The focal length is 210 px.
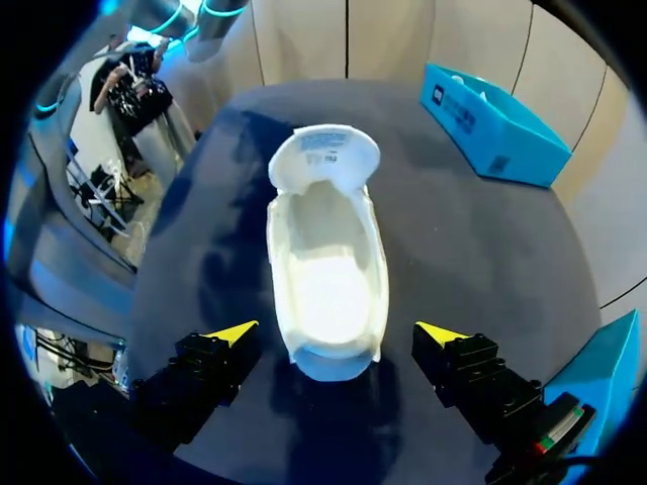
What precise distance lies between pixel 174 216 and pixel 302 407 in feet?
1.192

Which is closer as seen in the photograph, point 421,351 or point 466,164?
point 421,351

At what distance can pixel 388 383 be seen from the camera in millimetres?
188

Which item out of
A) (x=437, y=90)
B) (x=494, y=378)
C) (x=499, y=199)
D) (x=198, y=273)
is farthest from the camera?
(x=437, y=90)

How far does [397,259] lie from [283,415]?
0.229 metres

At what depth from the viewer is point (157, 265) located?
0.252m

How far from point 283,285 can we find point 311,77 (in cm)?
166.7

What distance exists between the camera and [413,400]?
0.576 feet

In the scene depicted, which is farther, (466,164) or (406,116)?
(406,116)

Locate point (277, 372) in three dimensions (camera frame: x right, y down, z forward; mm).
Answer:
(-64, 133, 194)

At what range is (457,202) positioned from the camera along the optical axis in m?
0.305

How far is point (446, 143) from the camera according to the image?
1.286 feet

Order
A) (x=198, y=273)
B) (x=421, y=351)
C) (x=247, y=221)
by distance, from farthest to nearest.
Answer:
(x=247, y=221), (x=198, y=273), (x=421, y=351)

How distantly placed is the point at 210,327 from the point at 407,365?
9.17 inches

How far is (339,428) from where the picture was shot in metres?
0.163

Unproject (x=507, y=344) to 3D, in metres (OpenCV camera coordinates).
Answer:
(0.227, 0.127, 0.194)

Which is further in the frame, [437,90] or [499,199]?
[437,90]

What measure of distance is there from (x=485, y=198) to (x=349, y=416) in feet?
1.302

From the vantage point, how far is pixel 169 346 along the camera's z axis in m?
0.196

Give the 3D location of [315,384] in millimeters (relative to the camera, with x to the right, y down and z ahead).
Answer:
(-23, 142, 189)

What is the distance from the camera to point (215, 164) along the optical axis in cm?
36.2

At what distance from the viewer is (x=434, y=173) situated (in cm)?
33.8

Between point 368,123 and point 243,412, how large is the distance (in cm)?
56.0
